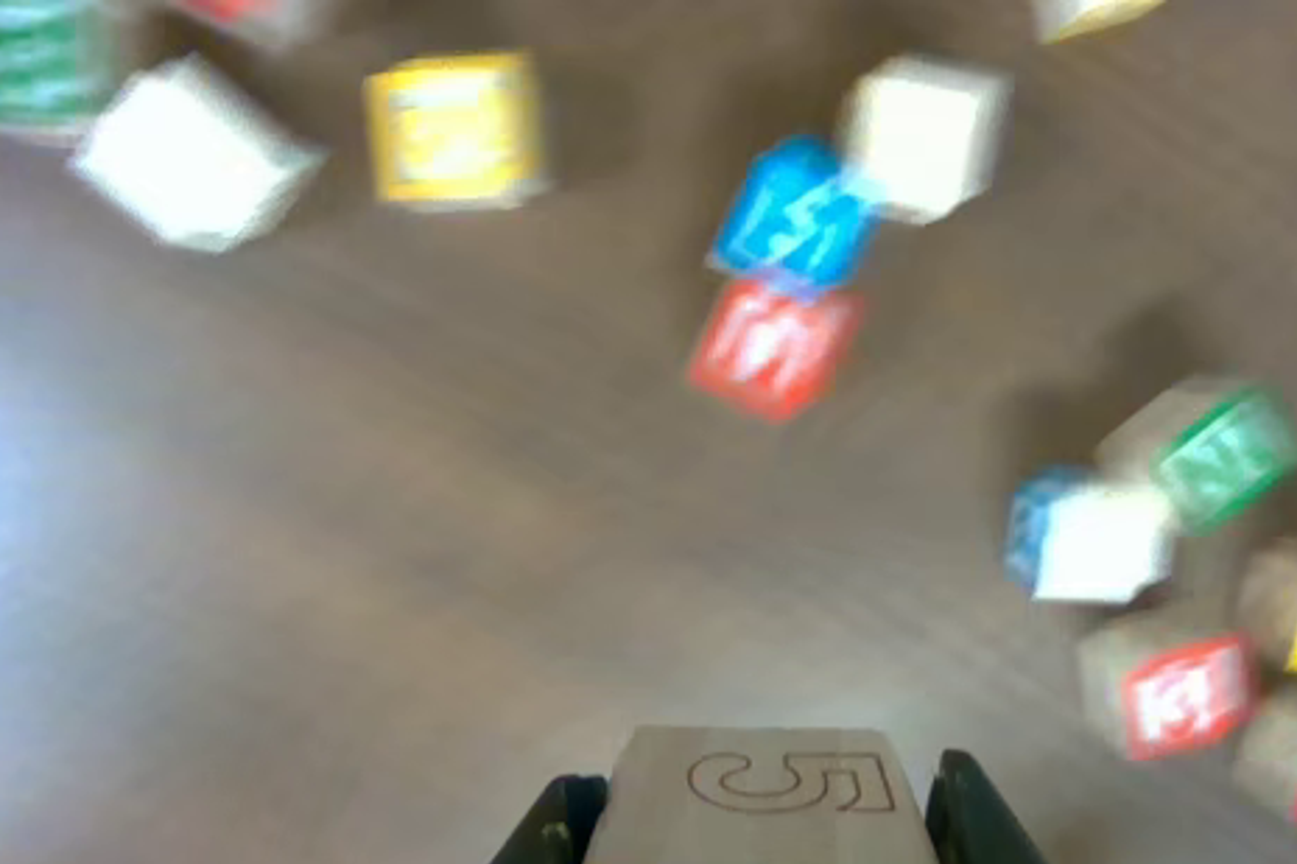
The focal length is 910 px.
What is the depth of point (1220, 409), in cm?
26.0
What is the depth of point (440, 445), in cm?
27.3
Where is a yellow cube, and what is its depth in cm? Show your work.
Pixel: (451, 107)
Edges: (449, 56), (460, 201)
Apparent span = sqrt((460 - 449)**2 + (201 - 56)**2) = 145 px
Real span ~ 3.5 cm
Distance = focal length * real span / apparent span = 910 * 3.5 / 145 = 22.0 cm
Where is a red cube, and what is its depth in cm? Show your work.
Pixel: (775, 336)
Edges: (715, 315), (834, 369)
Apparent span = sqrt((834 - 715)**2 + (369 - 315)**2) = 131 px
Real span ~ 3.5 cm
Distance = focal length * real span / apparent span = 910 * 3.5 / 131 = 24.3 cm
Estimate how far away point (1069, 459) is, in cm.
28.8
